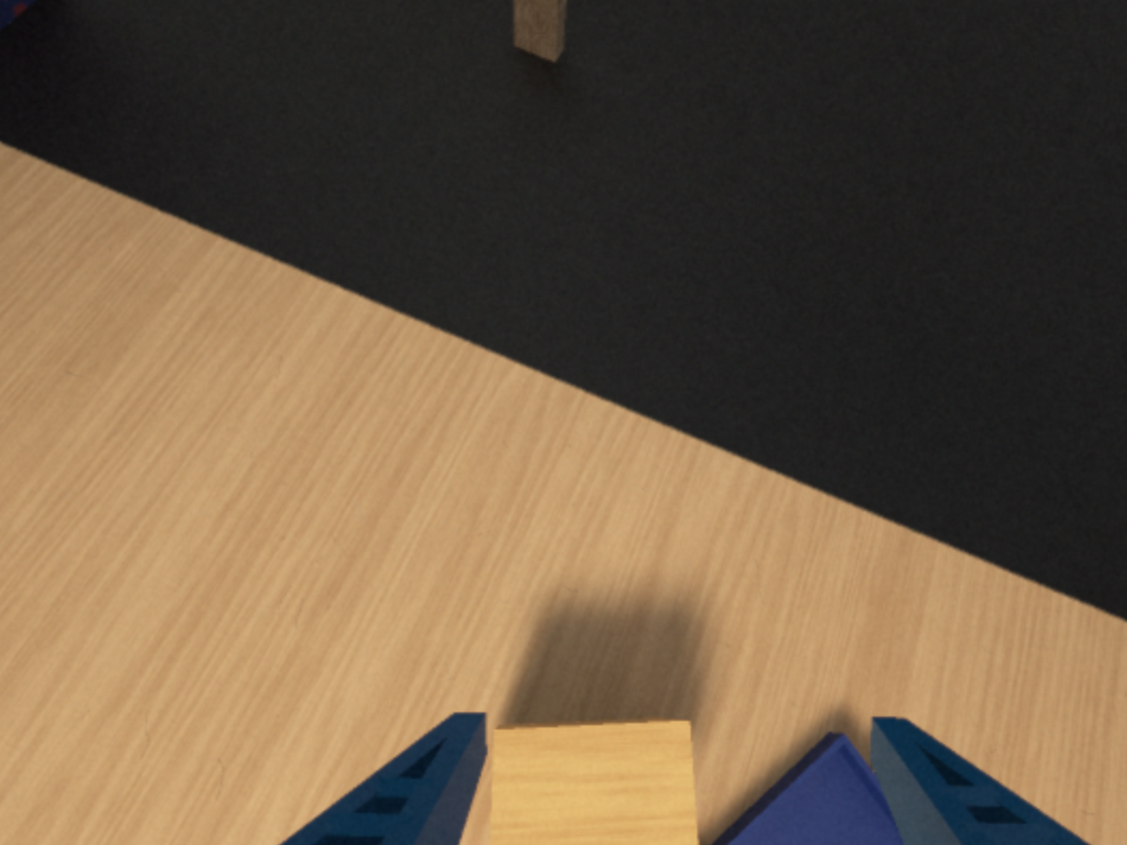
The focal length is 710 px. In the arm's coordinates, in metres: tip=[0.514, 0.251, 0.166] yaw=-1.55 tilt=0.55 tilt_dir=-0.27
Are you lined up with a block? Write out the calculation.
Block: at (591, 792)
Where the gripper would land: (572, 714)
Gap right in the image ≈ 0.004 m
Gap up in the image ≈ -0.022 m
Image right, in the arm's axes = (cos(yaw), sin(yaw)) = (cos(-1.55), sin(-1.55)) = (0.021, -1.000)
Image up, in the arm's axes = (-sin(yaw), cos(yaw)) = (1.000, 0.021)
Move = gap right * image right + gap up * image up = 0.004 * (0.021, -1.000) + (-0.022) * (1.000, 0.021) = (-0.022, -0.004) m
New position = tip + move = (0.514, 0.251) + (-0.022, -0.004) = (0.492, 0.247) m
Length of the move = sqrt((-0.022)^2 + (-0.004)^2) = 0.022 m
Lined up (within 0.02 m)? 0.022 >= 0.02, so no
